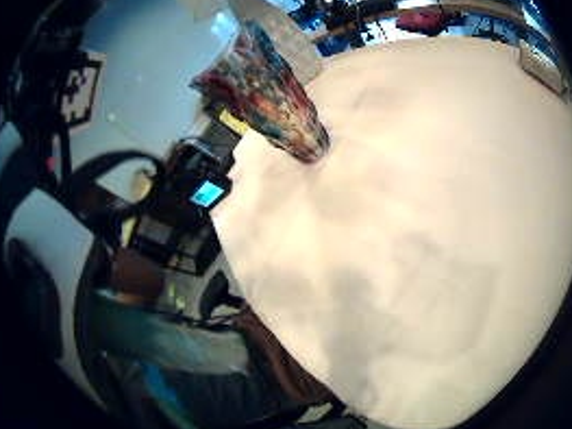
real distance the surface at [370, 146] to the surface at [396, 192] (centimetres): 9
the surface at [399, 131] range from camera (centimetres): 19
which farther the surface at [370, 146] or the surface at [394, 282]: surface at [370, 146]
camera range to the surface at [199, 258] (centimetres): 231
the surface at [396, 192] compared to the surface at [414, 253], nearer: surface at [414, 253]
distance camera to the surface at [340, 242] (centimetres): 20
